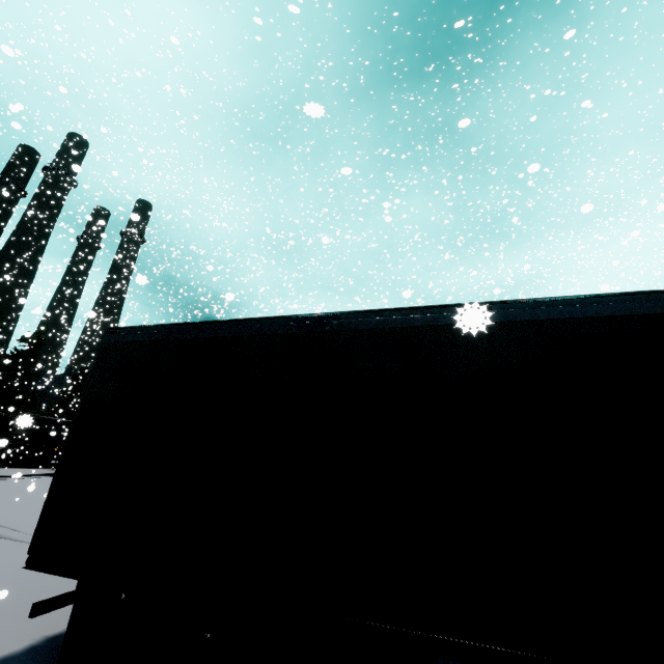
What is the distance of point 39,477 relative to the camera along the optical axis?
2683cm

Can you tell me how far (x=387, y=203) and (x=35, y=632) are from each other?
9.53 m

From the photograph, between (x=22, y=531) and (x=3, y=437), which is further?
(x=3, y=437)

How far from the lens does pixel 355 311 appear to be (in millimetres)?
3701

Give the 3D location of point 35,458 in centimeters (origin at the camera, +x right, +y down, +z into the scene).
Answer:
(-3056, 1300, 3425)

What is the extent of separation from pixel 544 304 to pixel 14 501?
21248 mm

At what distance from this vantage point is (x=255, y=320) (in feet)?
13.4

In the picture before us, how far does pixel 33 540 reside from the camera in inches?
147

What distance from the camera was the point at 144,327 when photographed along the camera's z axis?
4559mm

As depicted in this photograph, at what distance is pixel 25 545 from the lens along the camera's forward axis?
745 centimetres

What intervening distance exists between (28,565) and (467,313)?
5.17 metres

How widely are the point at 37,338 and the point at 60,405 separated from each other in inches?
486

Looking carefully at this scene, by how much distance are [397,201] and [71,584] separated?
9944mm

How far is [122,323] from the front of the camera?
10.7 meters

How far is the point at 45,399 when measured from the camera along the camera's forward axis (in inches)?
2103

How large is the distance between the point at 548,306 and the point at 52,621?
700cm

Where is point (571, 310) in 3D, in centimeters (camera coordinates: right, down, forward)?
(221, -20, 306)

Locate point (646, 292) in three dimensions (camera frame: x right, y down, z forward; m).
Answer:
(2.81, -0.36, 2.96)

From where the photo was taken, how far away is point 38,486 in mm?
21141
